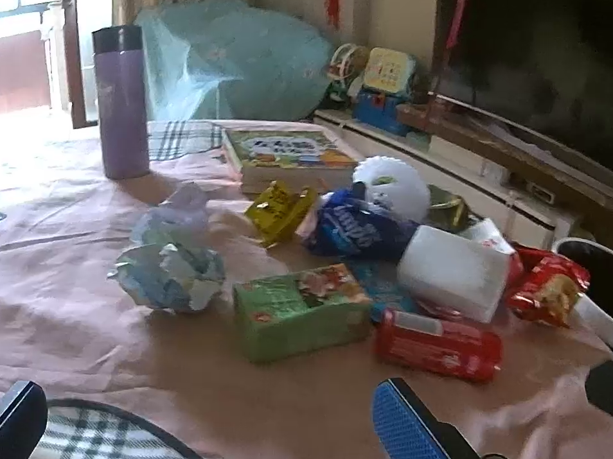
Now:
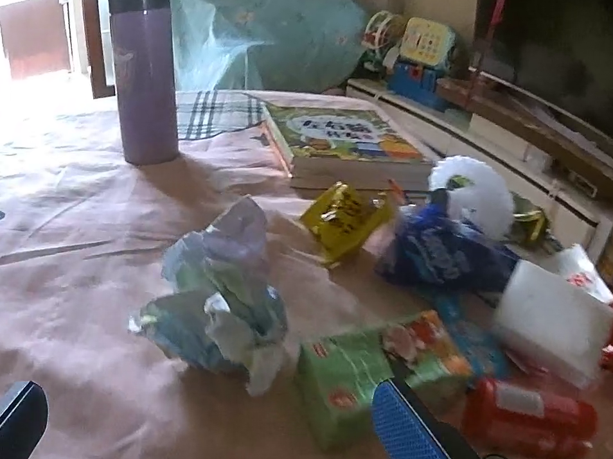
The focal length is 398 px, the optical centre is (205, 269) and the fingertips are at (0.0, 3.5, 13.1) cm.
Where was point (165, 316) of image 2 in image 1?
[134, 264]
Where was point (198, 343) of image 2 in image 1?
[158, 283]
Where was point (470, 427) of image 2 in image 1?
[379, 352]
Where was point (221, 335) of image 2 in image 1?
[170, 266]
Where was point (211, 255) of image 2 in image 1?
[167, 221]
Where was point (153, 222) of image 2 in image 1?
[128, 218]
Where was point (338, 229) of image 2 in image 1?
[271, 215]
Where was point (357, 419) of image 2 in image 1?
[274, 331]
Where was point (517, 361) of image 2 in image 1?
[426, 306]
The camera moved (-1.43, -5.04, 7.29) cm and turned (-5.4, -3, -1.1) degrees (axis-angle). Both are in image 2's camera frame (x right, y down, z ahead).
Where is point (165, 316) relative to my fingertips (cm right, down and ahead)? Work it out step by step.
Match in image 1: (134, 264)
Lens distortion: small
With the camera's turn undone = (134, 264) rotated by (5.4, 3, 1.1) degrees = (155, 225)
Parallax in y = 225 - 316 = -91 px
Pixels from centre = 225 - 269 = -44 px
Depth = (focal length · move down - pixels from centre · move ahead) / parallax = (398 · (-5.04) - (-44) · 7.29) / (-91) = (-2005.92 - (-320.76)) / (-91) = -1685.16 / (-91) = 18.5 cm
Right of the camera = (x - centre x) · depth / focal length = (165 - 205) · 18.5 / 398 = -1.9 cm
Down from the camera = (y - centre y) · depth / focal length = (316 - 269) · 18.5 / 398 = 2.2 cm
Offset = (right, down, depth) - fingertips = (-1.9, 2.2, 18.5) - (0.0, 3.5, 13.1) = (-1.9, -1.3, 5.4) cm
Between the fingers? no
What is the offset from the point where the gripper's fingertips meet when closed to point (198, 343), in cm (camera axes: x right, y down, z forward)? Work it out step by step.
Match in image 1: (158, 283)
Lens distortion: small
With the camera's turn undone = (158, 283) rotated by (5.4, 3, 1.1) degrees = (179, 245)
Parallax in y = 245 - 343 = -98 px
Pixels from centre = 245 - 269 = -24 px
Depth = (focal length · move down - pixels from centre · move ahead) / parallax = (398 · (-5.04) - (-24) · 7.29) / (-98) = (-2005.92 - (-174.96)) / (-98) = -1830.96 / (-98) = 18.7 cm
Right of the camera = (x - centre x) · depth / focal length = (198 - 205) · 18.7 / 398 = -0.3 cm
Down from the camera = (y - centre y) · depth / focal length = (343 - 269) · 18.7 / 398 = 3.5 cm
Offset = (right, down, depth) - fingertips = (-0.3, 3.5, 18.7) - (0.0, 3.5, 13.1) = (-0.3, 0.0, 5.6) cm
Between the fingers? no
